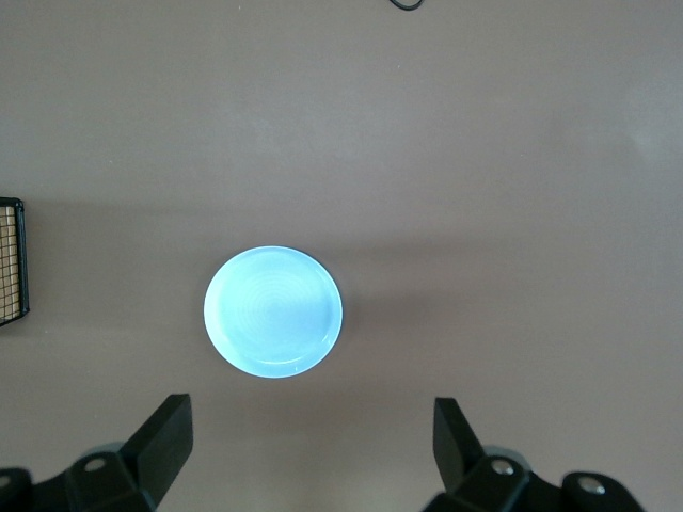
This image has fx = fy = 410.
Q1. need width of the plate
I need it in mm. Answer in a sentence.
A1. The physical width of the plate comes out to 186 millimeters.

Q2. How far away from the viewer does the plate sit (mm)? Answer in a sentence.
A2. The depth of the plate is 570 millimeters.

